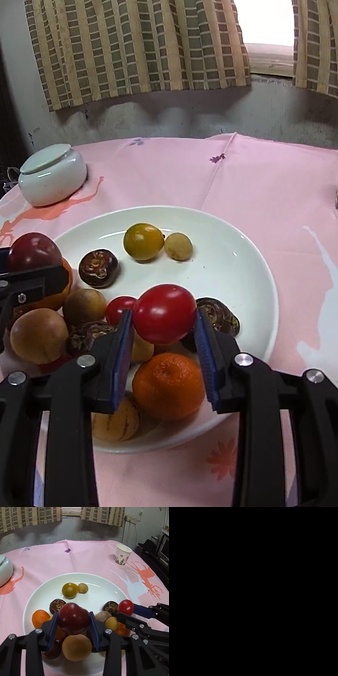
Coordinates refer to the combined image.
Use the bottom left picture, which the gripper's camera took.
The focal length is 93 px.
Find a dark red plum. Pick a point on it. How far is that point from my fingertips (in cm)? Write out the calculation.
Where the fingertips would meet: at (73, 614), depth ≈ 13.1 cm
Dark red plum: at (72, 618), depth ≈ 9.6 cm
Ahead = object depth - fingertip depth = 9.6 - 13.1 = -3.5 cm
Right of the fingertips ≈ -0.1 cm
Down from the fingertips ≈ -0.4 cm
Distance = √(ahead² + right² + down²) = √((-3.5)² + (-0.1)² + (-0.4)²) = 3.5 cm
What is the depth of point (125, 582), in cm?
28.9
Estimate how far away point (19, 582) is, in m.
0.271
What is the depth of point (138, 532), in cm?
82.8
